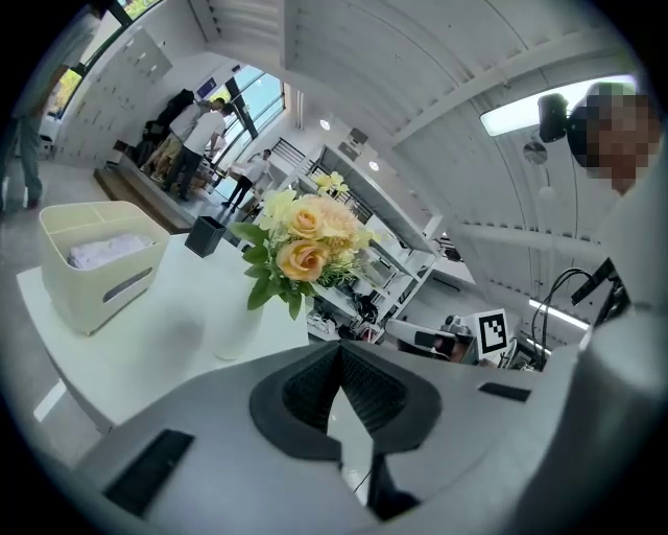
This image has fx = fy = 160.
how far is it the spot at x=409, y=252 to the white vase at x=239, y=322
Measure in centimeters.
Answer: Best guess: 253.1 centimeters.
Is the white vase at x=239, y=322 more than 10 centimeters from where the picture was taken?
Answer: Yes.
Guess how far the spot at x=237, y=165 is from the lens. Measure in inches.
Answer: Depth: 170.8 inches.
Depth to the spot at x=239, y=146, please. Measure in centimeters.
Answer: Approximately 418.9 centimeters.
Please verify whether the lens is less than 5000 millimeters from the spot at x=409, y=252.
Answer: Yes.
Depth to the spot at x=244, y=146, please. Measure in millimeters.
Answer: About 4448 millimeters.
